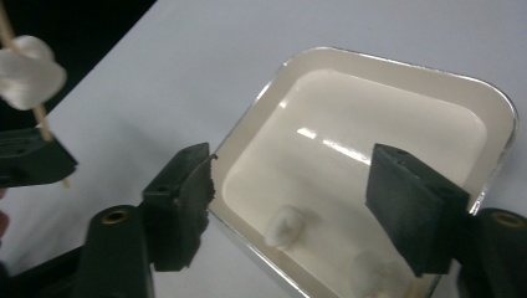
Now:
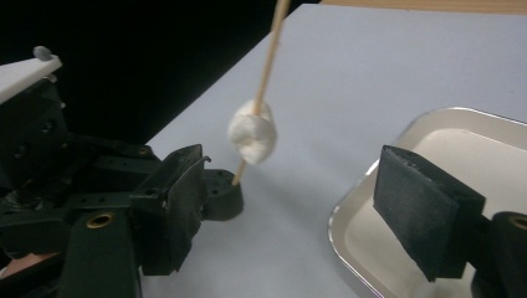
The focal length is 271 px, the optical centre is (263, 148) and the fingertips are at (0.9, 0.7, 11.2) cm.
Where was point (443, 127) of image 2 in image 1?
[310, 69]
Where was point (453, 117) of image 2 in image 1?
[317, 57]
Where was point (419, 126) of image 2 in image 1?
[288, 70]
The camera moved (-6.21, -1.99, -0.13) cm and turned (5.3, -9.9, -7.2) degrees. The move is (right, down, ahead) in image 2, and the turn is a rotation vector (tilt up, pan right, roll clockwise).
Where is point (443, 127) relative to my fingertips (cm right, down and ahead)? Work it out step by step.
In image 1: (310, 69)
Lens distortion: small
With the camera's turn undone = (310, 69) rotated by (-5.3, 9.9, 7.2) degrees = (367, 102)
Parallax in x = 367 − 443 = -76 px
Pixels from centre = 367 − 263 = 104 px
Depth = (focal length × move right − pixels from centre × move ahead) / parallax = (271 × (-6.21) − 104 × (-0.13)) / (-76) = (-1682.91 − (-13.52)) / (-76) = -1669.39 / (-76) = 22.0 cm
Right of the camera ≈ 14.8 cm
Down from the camera ≈ -1.8 cm
Offset = (right, down, depth) − fingertips = (14.8, -1.8, 22.0) − (0.9, 0.7, 11.2) = (13.9, -2.5, 10.8) cm
Is that point where the fingertips would close? no
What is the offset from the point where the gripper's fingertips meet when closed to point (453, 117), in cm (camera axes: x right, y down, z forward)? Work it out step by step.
In image 1: (317, 57)
Lens distortion: small
With the camera's turn undone = (317, 57) rotated by (-5.3, 9.9, 7.2) degrees = (376, 91)
Parallax in x = 376 − 453 = -77 px
Pixels from centre = 376 − 263 = 113 px
Depth = (focal length × move right − pixels from centre × move ahead) / parallax = (271 × (-6.21) − 113 × (-0.13)) / (-77) = (-1682.91 − (-14.69)) / (-77) = -1668.22 / (-77) = 21.7 cm
Right of the camera ≈ 15.4 cm
Down from the camera ≈ -2.5 cm
Offset = (right, down, depth) − fingertips = (15.4, -2.5, 21.7) − (0.9, 0.7, 11.2) = (14.5, -3.2, 10.5) cm
Is that point where the fingertips would close? no
